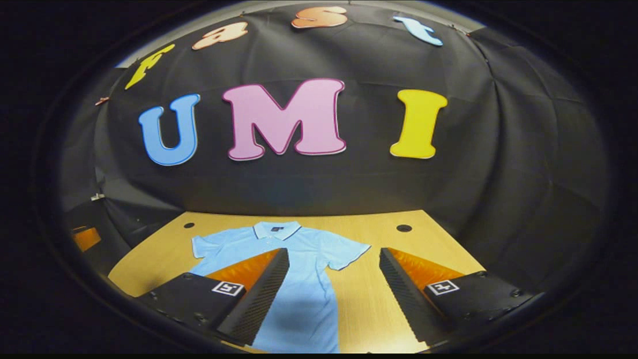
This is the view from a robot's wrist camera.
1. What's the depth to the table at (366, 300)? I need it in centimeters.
Approx. 27.9 cm.
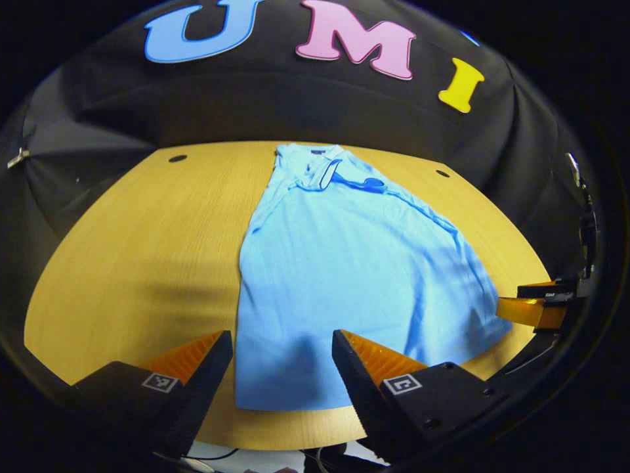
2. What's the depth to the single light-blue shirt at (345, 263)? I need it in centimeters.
Approx. 25.0 cm.
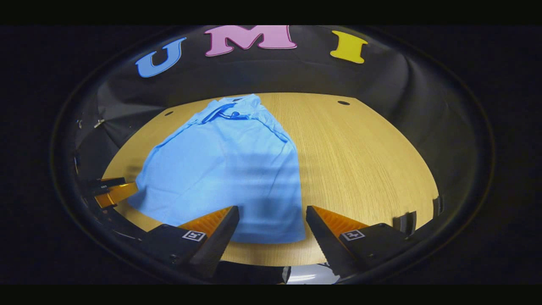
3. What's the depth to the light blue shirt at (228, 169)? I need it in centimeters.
Approx. 23.9 cm.
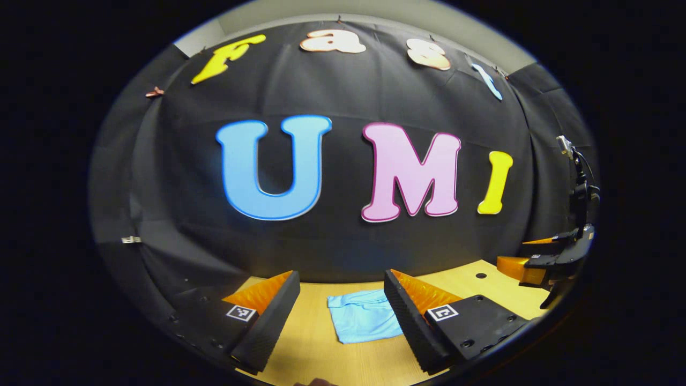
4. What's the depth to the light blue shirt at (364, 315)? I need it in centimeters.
Approx. 39.6 cm.
